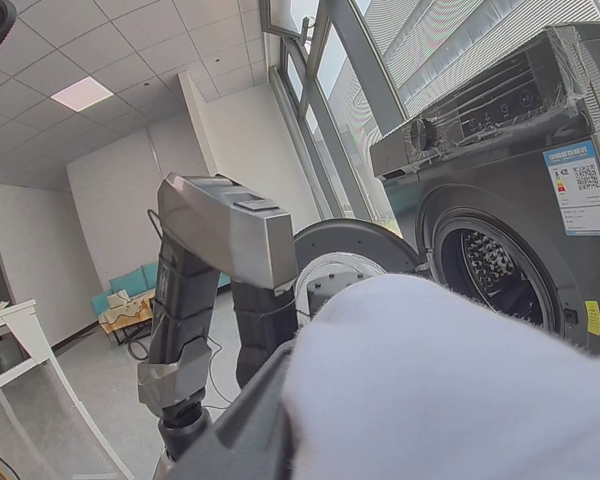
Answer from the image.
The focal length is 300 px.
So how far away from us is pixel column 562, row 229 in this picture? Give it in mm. 290 millimetres
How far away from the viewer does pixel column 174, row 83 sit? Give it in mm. 3675 millimetres
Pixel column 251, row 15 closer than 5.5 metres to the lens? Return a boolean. true
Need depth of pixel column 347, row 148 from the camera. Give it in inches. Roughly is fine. 118 inches
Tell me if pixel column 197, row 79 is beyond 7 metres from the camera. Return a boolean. false
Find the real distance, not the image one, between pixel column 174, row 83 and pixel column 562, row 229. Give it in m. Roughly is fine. 4.55 metres
